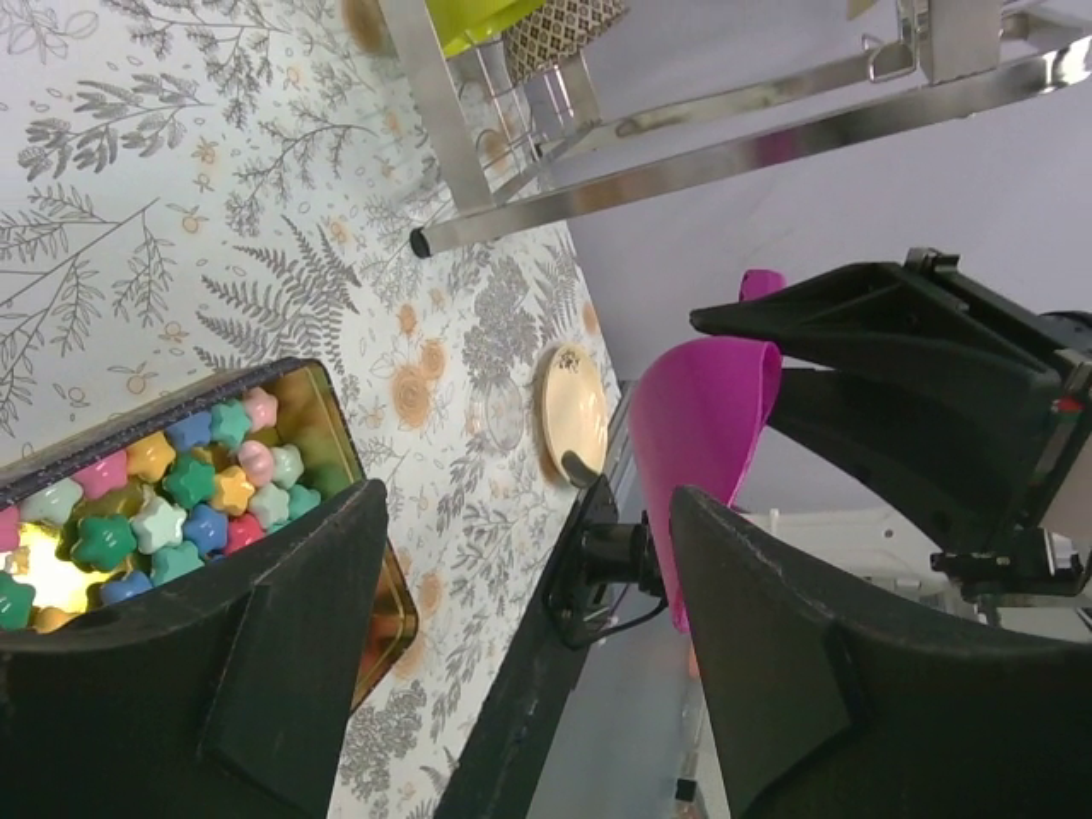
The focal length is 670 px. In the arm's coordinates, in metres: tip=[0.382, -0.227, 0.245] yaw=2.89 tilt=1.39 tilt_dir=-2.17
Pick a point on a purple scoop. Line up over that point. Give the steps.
Purple scoop: at (703, 401)
Where the gripper would land: (16, 541)
Error right in the image ≈ 0.066 m
Error up in the image ≈ 0.039 m
Image right, in the arm's axes = (cos(yaw), sin(yaw)) = (cos(2.89), sin(2.89)) = (-0.969, 0.249)
Image up, in the arm's axes = (-sin(yaw), cos(yaw)) = (-0.249, -0.969)
Move = error right × image right + error up × image up = 0.066 × (-0.969, 0.249) + 0.039 × (-0.249, -0.969) = (-0.074, -0.021) m
Target = tip + move = (0.382, -0.227) + (-0.074, -0.021) = (0.308, -0.248) m
Distance to move = √((-0.074)² + (-0.021)²) = 0.077 m
Lined up before moving (within 0.02 m)? 0.077 ≥ 0.02, so no
